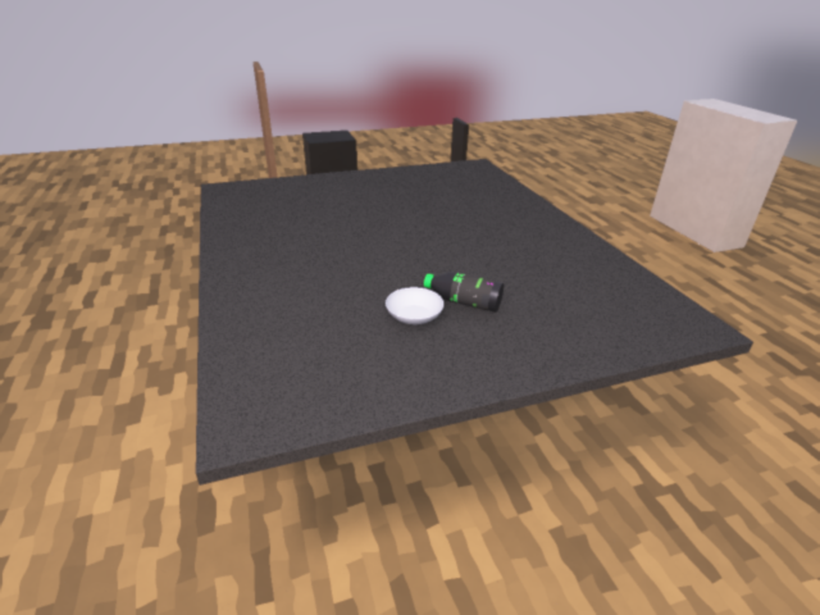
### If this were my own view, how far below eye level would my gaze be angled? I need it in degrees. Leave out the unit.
33

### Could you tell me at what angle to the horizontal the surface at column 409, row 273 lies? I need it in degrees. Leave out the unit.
0

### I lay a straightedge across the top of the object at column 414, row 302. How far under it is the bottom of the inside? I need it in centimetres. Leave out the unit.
2.8

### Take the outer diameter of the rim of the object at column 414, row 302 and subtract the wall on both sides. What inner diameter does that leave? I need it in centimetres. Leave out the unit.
11.3

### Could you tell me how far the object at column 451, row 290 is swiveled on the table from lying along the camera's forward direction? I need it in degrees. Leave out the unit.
67

